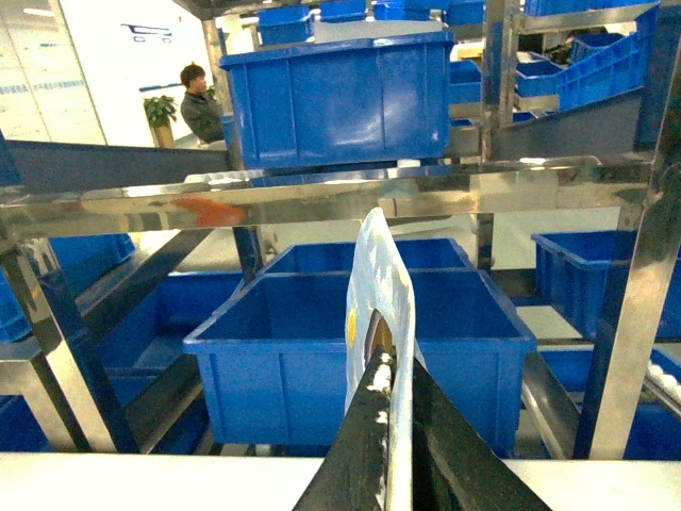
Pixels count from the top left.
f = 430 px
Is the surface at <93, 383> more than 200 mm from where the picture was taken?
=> Yes
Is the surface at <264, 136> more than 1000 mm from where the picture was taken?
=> No
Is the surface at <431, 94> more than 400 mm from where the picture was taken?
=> Yes
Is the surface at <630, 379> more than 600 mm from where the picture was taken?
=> No
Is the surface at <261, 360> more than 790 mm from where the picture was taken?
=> No
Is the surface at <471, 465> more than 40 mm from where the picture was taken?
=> Yes
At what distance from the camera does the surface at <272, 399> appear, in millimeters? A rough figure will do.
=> 602 mm
